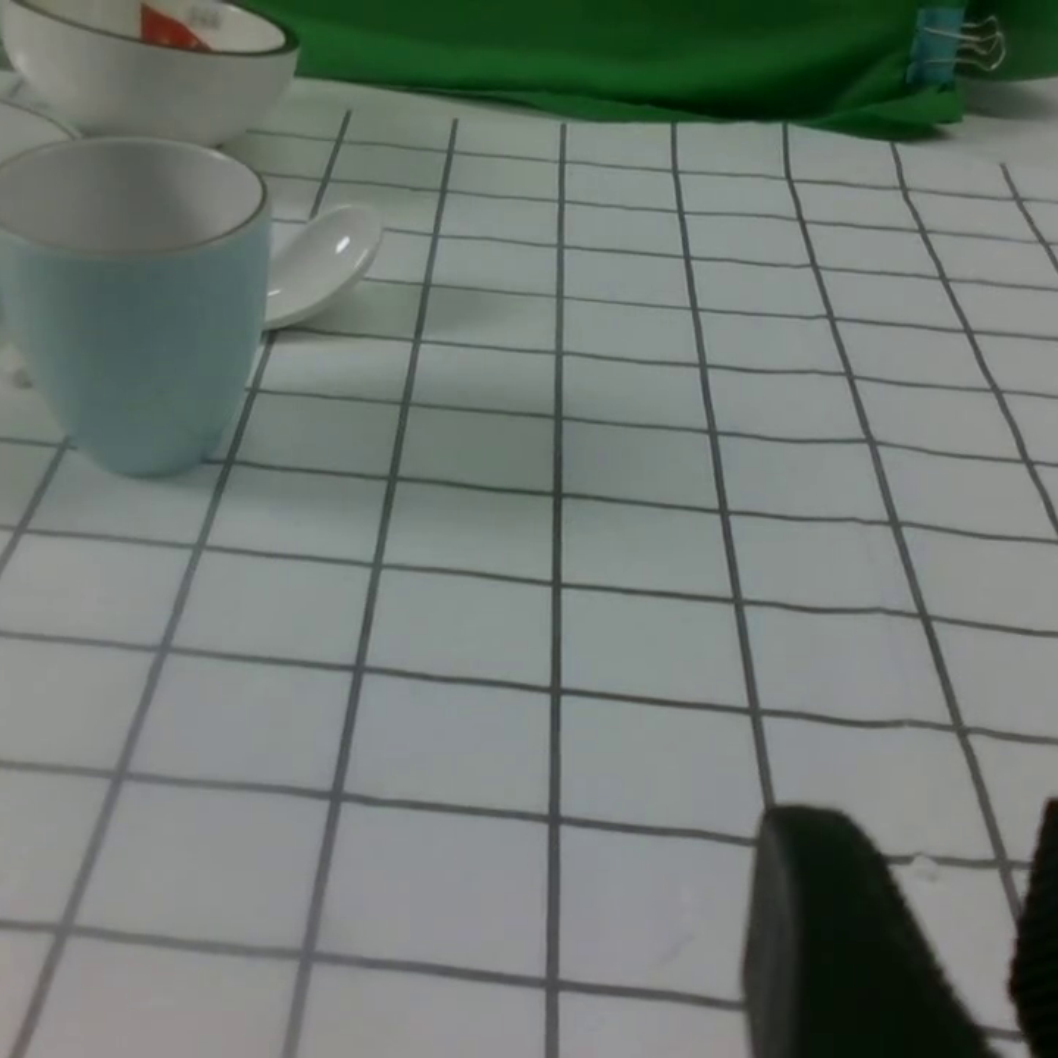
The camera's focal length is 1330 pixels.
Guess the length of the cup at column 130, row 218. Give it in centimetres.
9.5 centimetres end to end.
